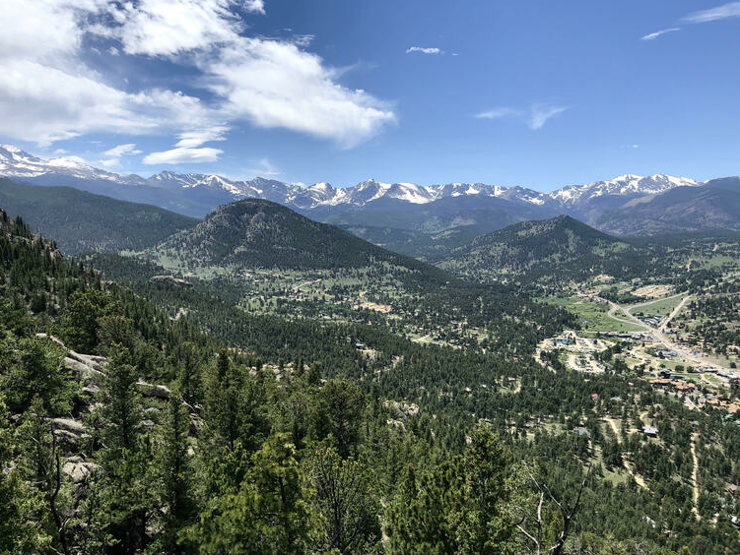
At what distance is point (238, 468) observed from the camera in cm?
3643

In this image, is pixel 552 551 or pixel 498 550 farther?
pixel 498 550

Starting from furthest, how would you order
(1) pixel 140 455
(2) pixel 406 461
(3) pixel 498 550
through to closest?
(2) pixel 406 461
(1) pixel 140 455
(3) pixel 498 550

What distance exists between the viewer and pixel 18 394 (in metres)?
39.4

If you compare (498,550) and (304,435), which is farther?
(304,435)

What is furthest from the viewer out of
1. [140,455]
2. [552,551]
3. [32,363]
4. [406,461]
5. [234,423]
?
[406,461]

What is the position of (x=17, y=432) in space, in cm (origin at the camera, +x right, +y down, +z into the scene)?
(-2569, 1135, 2797)

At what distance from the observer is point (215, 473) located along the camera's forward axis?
36290mm

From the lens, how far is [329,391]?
2863 inches

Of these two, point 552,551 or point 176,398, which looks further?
point 176,398

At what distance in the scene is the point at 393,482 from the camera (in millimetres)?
61361

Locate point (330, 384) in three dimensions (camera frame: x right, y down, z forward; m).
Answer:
(-7.58, 20.66, 73.34)

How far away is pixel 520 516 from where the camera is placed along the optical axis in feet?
83.8

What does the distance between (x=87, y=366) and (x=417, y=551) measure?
55.4 m

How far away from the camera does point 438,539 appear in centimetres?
3081

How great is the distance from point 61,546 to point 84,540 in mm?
1954

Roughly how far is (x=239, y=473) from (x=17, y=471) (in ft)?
58.8

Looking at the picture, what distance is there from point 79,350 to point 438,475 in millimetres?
77253

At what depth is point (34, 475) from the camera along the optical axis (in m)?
28.4

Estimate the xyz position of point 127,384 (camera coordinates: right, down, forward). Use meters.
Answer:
(-26.59, 11.80, 42.04)

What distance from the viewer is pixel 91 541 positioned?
94.2 ft

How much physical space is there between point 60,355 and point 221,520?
100 feet

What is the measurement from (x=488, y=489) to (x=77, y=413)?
51.8 metres
